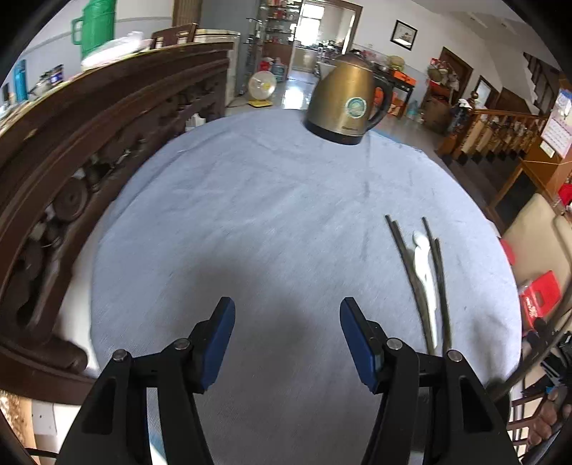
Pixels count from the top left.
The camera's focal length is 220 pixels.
the spot at x=231, y=167 distance from viewpoint: 344 millimeters
the spot at x=156, y=333 depth: 176 millimeters
excess range of the spot at x=320, y=241 relative to the spot at x=298, y=342: 79 millimeters
the spot at x=363, y=158 depth: 445 millimeters
the spot at x=231, y=167 / the spot at x=320, y=241 distance: 195 millimeters
line length the spot at x=364, y=393 to the spot at x=399, y=121: 4074 millimeters
